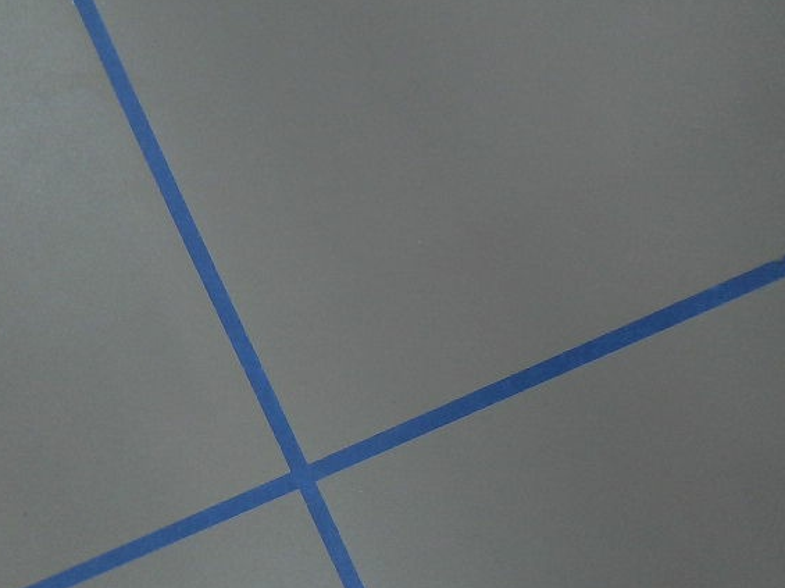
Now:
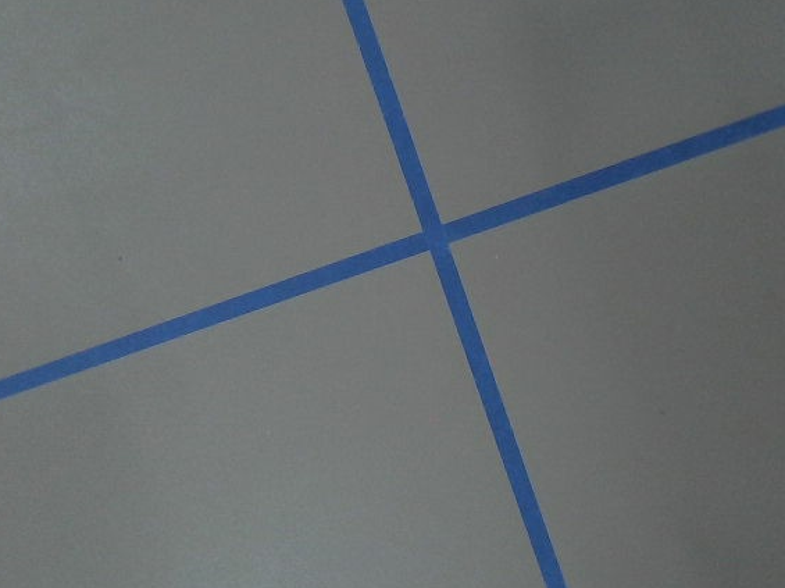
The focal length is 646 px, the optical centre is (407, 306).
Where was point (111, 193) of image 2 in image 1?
[14, 454]
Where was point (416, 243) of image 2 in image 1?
[284, 484]
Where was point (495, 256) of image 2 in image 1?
[361, 487]
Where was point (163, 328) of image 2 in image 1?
[72, 571]
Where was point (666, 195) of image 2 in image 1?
[512, 420]
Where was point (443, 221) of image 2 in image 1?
[309, 461]
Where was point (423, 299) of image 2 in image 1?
[300, 531]
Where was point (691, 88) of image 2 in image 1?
[523, 321]
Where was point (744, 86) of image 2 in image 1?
[572, 316]
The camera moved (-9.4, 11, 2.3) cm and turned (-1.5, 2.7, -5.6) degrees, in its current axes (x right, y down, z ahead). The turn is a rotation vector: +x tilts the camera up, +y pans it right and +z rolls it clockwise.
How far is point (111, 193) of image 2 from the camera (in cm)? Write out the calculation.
Same point in image 1: (14, 454)
Lens distortion: small
With the camera's turn undone = (14, 454) rotated by (1.5, -2.7, 5.6) degrees = (-39, 399)
Disparity in y = 399 − 193 = 206 px
Pixels from centre = 399 − 306 = 93 px
Depth = (focal length × move down − pixels from centre × move ahead) ÷ disparity = (646 × 11 − 93 × 2.3) ÷ 206 = (7106 − 213.9) ÷ 206 = 6892.1 ÷ 206 = 33.5 cm
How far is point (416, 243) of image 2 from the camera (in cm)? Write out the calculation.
Same point in image 1: (284, 484)
Lens distortion: small
With the camera's turn undone = (284, 484) rotated by (1.5, -2.7, 5.6) degrees = (237, 453)
Disparity in y = 453 − 243 = 210 px
Pixels from centre = 453 − 306 = 147 px
Depth = (focal length × move down − pixels from centre × move ahead) ÷ disparity = (646 × 11 − 147 × 2.3) ÷ 210 = (7106 − 338.1) ÷ 210 = 6767.9 ÷ 210 = 32.2 cm
